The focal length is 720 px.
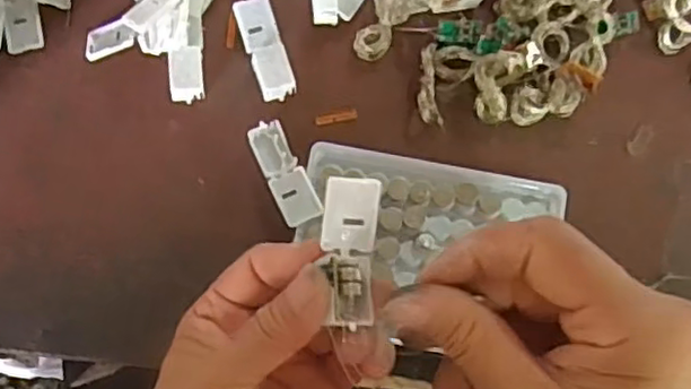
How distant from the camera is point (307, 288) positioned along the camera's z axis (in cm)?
25.3

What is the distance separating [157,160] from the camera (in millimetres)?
369

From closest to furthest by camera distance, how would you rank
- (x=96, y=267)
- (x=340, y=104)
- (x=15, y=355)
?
(x=96, y=267), (x=340, y=104), (x=15, y=355)

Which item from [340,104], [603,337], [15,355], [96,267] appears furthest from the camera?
[15,355]

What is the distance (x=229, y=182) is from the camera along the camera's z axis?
372 mm

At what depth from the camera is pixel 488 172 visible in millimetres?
383

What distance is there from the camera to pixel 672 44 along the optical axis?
1.339 ft

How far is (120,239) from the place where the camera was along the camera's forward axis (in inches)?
13.92

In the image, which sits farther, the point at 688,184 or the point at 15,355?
the point at 15,355

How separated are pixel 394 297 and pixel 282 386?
8.1cm

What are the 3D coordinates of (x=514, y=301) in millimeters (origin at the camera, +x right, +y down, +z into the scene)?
(57, 37, 253)

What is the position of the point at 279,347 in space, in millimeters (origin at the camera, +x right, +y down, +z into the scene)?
(-24, 56, 256)

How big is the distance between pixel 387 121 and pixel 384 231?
62 millimetres

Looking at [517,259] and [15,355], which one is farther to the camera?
[15,355]

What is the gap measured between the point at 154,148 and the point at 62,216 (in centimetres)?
5.9

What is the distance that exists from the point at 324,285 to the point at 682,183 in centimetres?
22.8

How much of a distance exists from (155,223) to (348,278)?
13.9 cm

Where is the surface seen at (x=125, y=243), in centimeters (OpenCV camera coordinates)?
(-11.2, 2.5, 35.4)

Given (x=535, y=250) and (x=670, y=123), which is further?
(x=670, y=123)

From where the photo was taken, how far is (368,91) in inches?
15.41

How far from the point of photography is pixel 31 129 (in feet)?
1.19

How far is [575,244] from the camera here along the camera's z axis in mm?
226

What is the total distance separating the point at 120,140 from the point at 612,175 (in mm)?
255
